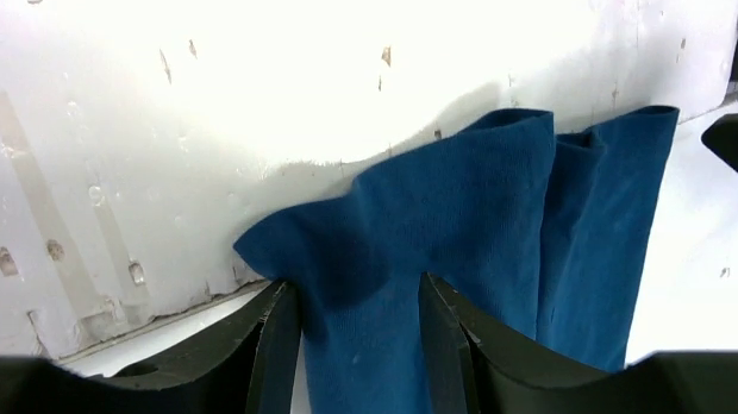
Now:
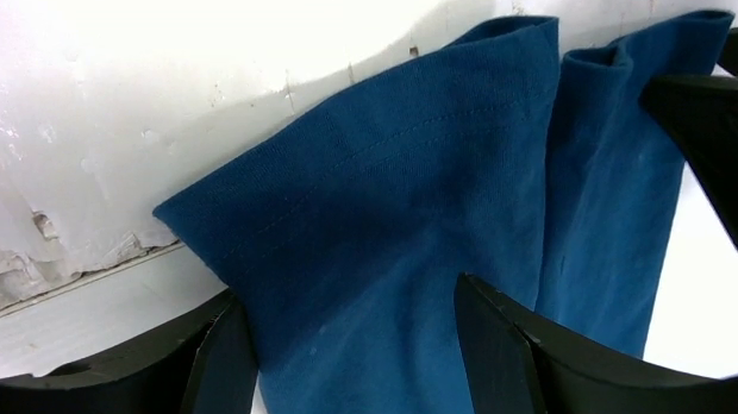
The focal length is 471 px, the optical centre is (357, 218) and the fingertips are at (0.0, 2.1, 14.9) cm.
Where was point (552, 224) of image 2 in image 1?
[545, 278]
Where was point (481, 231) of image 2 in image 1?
[492, 282]
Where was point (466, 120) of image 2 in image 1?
[481, 190]
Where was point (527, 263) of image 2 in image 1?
[527, 311]
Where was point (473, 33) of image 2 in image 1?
[485, 121]
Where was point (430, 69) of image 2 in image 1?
[453, 148]
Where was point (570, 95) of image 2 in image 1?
[560, 171]
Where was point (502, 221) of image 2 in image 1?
[509, 274]
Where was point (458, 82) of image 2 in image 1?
[476, 159]
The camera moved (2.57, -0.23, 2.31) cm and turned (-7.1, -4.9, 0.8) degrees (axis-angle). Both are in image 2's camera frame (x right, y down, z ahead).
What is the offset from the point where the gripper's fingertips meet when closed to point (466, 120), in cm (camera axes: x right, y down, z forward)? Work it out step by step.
Match in image 1: (481, 190)
Lens distortion: small
With the camera's turn undone = (481, 190) rotated by (7.1, 4.9, -0.8) degrees = (527, 127)
Disparity in x = 527 - 466 = 61 px
Pixels from centre = 527 - 357 = 170 px
Depth = (focal length * move right - pixels from centre * move ahead) / disparity = (471 * 2.57 - 170 * 2.31) / 61 = (1210.47 - 392.7) / 61 = 817.77 / 61 = 13.4 cm
Right of the camera = (x - centre x) * depth / focal length = (466 - 357) * 13.4 / 471 = 3.1 cm
Down from the camera = (y - centre y) * depth / focal length = (120 - 218) * 13.4 / 471 = -2.8 cm
Offset = (right, down, depth) - fingertips = (3.1, -2.8, 13.4) - (0.0, 2.1, 14.9) = (3.1, -4.9, -1.5) cm
Between the fingers? no
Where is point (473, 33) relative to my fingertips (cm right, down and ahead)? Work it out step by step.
Match in image 1: (485, 121)
Lens distortion: small
With the camera's turn undone = (485, 121) rotated by (7.1, 4.9, -0.8) degrees = (533, 52)
Disparity in x = 533 - 473 = 60 px
Pixels from centre = 533 - 357 = 176 px
Depth = (focal length * move right - pixels from centre * move ahead) / disparity = (471 * 2.57 - 176 * 2.31) / 60 = (1210.47 - 406.56) / 60 = 803.91 / 60 = 13.4 cm
Right of the camera = (x - centre x) * depth / focal length = (473 - 357) * 13.4 / 471 = 3.3 cm
Down from the camera = (y - centre y) * depth / focal length = (33 - 218) * 13.4 / 471 = -5.3 cm
Offset = (right, down, depth) - fingertips = (3.3, -5.3, 13.4) - (0.0, 2.1, 14.9) = (3.3, -7.4, -1.5) cm
Between the fingers? no
